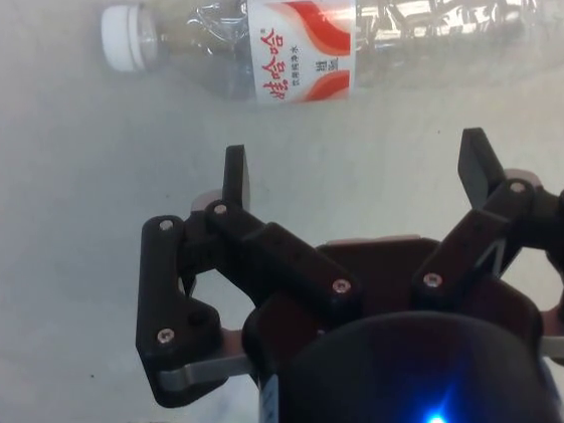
The spot at x=429, y=87 sits deeper in the scene than the spot at x=471, y=5, by 89 mm.
The direct distance between the spot at x=471, y=5 and the spot at x=147, y=15 works out to 152 mm.
distance from the spot at x=337, y=220 to the spot at x=18, y=332 is roughly 293 mm
Comparing the spot at x=20, y=253 with the spot at x=294, y=64, the nearer to the camera is the spot at x=294, y=64.
Comparing the spot at x=18, y=332 with the spot at x=337, y=220, the object at greater depth is the spot at x=18, y=332.
In the real scene, the spot at x=429, y=87 and the spot at x=20, y=253 are separated by 315 mm, point to point.
The camera is separated from the spot at x=147, y=15 by 303 mm.
